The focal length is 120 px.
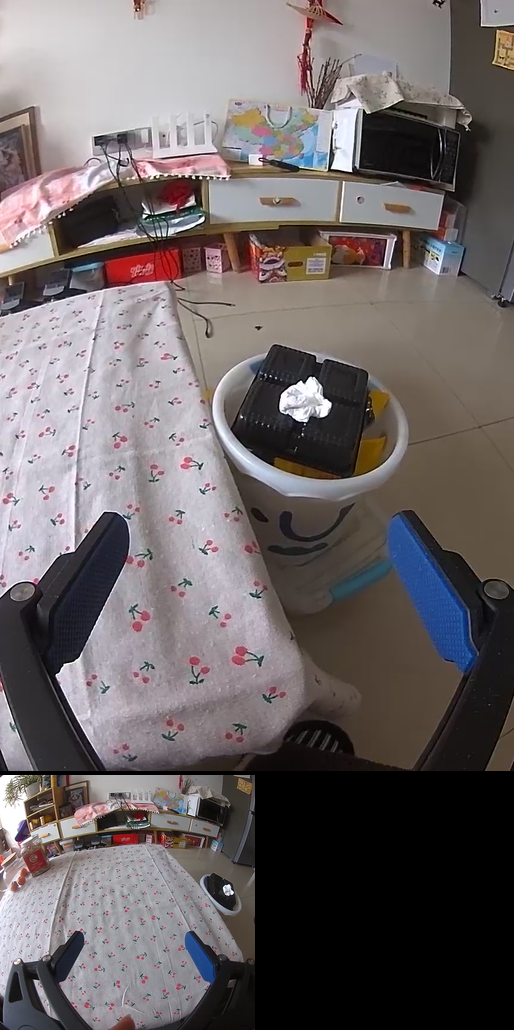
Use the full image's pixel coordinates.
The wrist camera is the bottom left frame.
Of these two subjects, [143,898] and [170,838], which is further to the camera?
[170,838]

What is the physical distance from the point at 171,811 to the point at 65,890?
1294 mm

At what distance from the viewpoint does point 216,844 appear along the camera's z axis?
1.195 m

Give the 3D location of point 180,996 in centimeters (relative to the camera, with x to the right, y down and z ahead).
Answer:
(8.6, 15.9, 14.1)

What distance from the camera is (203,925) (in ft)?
0.752

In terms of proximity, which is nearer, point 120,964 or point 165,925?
point 120,964

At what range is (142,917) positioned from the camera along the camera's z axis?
253 mm

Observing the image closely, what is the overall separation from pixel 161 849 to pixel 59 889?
0.427m

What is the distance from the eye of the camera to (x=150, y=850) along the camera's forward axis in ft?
1.444

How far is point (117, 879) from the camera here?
0.335m

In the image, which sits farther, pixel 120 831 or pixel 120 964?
pixel 120 831

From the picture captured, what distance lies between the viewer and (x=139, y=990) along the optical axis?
0.519ft

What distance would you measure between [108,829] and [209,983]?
1297 mm

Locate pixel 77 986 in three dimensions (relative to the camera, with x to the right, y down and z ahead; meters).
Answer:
(-0.089, 0.147, 0.158)

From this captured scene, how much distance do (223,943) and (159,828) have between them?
4.019ft

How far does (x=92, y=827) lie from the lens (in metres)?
0.974

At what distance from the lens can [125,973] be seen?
7.06 inches
